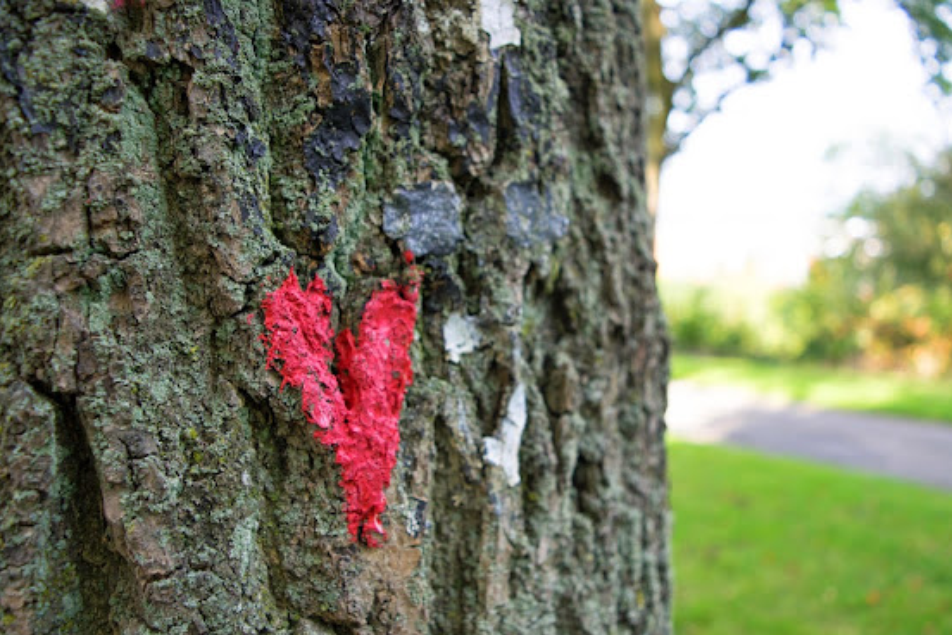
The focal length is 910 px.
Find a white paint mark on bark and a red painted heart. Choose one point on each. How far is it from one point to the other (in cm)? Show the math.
White paint mark on bark: at (509, 437), depth ~ 41.0 cm
Red painted heart: at (352, 389), depth ~ 37.5 cm
Difference in the image plane ~ 6.9 cm
Depth difference = 41.0 - 37.5 = 3.5 cm
Total distance = sqrt(difference in the image plane**2 + depth difference**2) = sqrt(6.9**2 + 3.5**2) = 7.7 cm
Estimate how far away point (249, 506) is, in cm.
35.8
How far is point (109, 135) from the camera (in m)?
0.335
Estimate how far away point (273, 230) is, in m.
0.360
